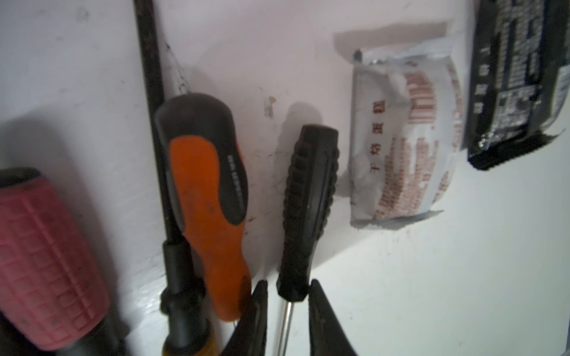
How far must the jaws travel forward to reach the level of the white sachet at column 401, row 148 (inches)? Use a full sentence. For the fingertips to be even with the white sachet at column 401, row 148, the arm must advance 0.4 inches.
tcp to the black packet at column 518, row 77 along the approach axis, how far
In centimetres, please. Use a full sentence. Along the tool axis, the black packet at column 518, row 77 sits beyond the tool tip by 3.4 centimetres.
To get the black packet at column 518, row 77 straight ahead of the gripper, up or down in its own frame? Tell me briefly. Go up.
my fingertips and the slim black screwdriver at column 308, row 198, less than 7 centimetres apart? Yes
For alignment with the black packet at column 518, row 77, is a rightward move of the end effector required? Yes
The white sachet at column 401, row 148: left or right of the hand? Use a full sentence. Compared with the jaws, the white sachet at column 401, row 148 is off to the right.
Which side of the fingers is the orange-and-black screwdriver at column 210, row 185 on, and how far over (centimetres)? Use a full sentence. In the left-right direction, the orange-and-black screwdriver at column 210, row 185 is displaced from the claw by 2.2 centimetres left.
